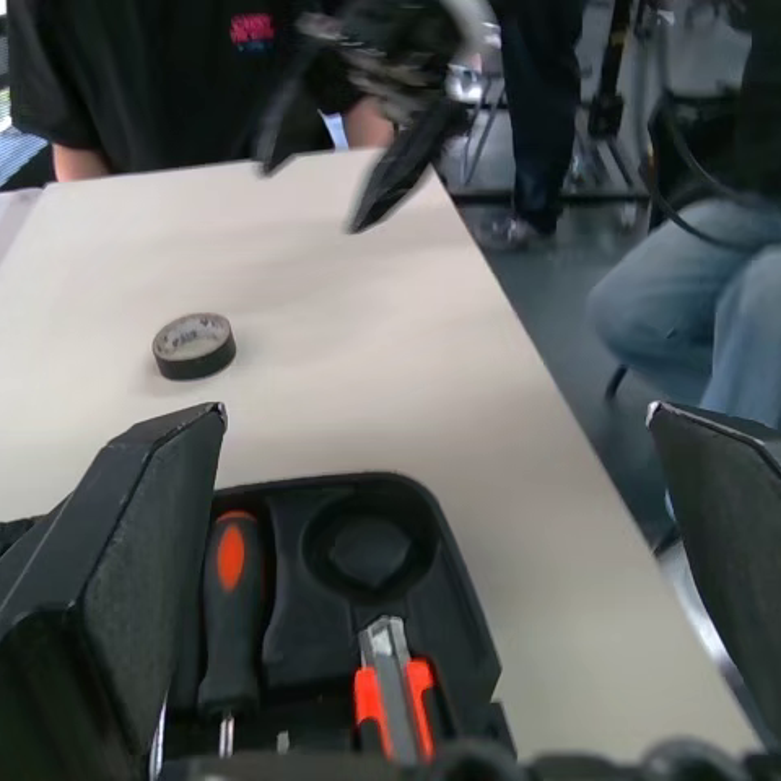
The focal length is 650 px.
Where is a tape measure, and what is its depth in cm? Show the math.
Position in the image: (194, 345)
Endpoints: (154, 357), (233, 335)
Span in pixels = √((233 - 154)² + (357 - 335)²) = 82 px
Physical span ≈ 4.9 cm
Depth = focal length × physical span / span in pixels = 650 × 4.9 / 82 = 38.8 cm
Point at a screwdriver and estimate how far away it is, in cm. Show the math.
Position in the image: (233, 576)
Endpoints: (206, 631), (261, 634)
Span in pixels = √((261 - 206)² + (634 - 631)²) = 55 px
Physical span ≈ 2.1 cm
Depth = focal length × physical span / span in pixels = 650 × 2.1 / 55 = 24.8 cm
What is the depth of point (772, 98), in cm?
94.4
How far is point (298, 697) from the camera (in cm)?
23.3
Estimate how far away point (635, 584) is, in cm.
27.5
